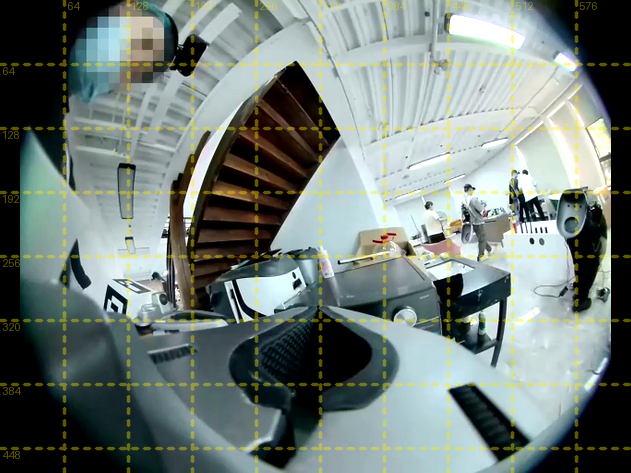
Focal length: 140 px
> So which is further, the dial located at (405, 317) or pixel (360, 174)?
pixel (360, 174)
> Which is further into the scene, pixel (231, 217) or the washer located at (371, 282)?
pixel (231, 217)
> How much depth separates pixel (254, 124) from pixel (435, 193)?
350 cm
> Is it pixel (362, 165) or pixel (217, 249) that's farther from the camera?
pixel (362, 165)
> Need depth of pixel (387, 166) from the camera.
322 cm
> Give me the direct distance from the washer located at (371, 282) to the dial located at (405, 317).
24 cm
